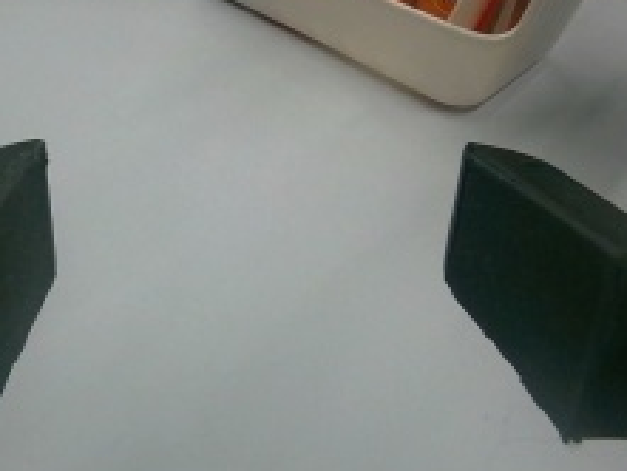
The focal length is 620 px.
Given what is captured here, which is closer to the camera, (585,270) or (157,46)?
(585,270)

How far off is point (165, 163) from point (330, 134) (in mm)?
92

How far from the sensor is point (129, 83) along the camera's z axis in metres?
0.34

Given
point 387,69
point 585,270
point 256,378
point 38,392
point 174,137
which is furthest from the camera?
point 387,69

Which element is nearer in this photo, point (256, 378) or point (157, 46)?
point (256, 378)

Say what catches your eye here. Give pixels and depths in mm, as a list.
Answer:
- bin [407, 18]: 338 mm

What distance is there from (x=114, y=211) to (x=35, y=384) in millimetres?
90

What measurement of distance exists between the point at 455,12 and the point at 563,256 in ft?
0.90

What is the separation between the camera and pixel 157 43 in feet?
1.22

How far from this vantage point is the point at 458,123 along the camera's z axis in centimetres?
36.5

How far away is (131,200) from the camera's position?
275mm

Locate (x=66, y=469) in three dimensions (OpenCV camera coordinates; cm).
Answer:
(-7.9, 7.5, 18.9)

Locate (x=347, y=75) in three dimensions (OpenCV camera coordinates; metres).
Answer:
(0.020, -0.098, 0.381)

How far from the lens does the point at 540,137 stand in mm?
369

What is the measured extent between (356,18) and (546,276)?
29.9 centimetres

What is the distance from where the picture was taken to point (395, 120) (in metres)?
0.36

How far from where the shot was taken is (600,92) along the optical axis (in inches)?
16.40

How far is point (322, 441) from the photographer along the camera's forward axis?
21.6 cm
